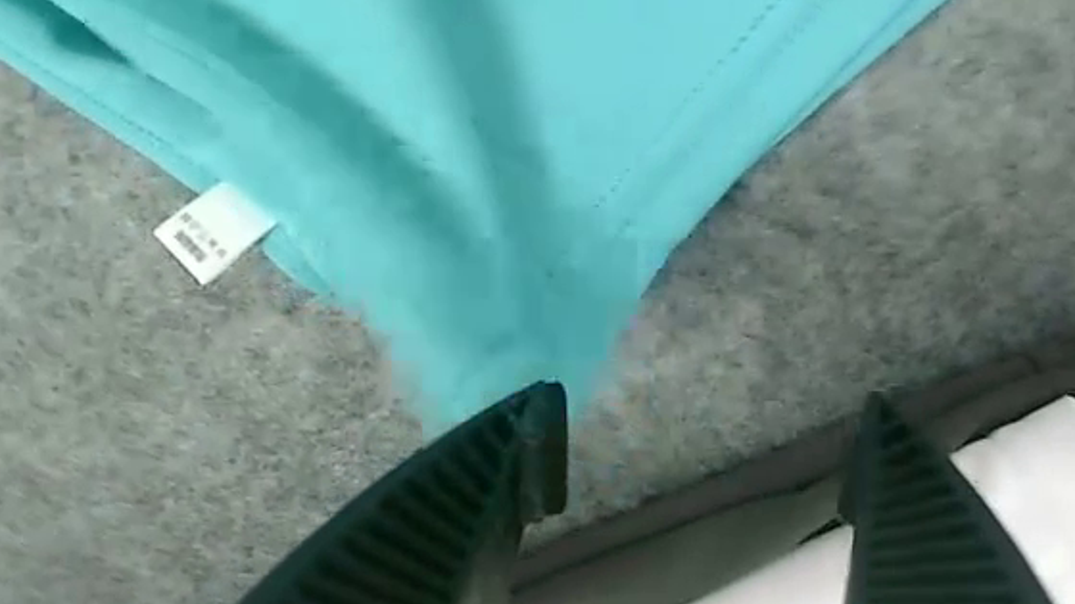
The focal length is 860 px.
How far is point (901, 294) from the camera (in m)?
0.202
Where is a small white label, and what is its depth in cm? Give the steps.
Position in the image: (217, 236)
Edges: (178, 259), (250, 199)
Span in pixels = √((250 − 178)² + (259 − 199)²) = 94 px
Actual span ≈ 2.1 cm
Depth = focal length × actual span / span in pixels = 860 × 2.1 / 94 = 19.2 cm
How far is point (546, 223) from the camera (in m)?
0.188
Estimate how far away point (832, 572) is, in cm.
20.1
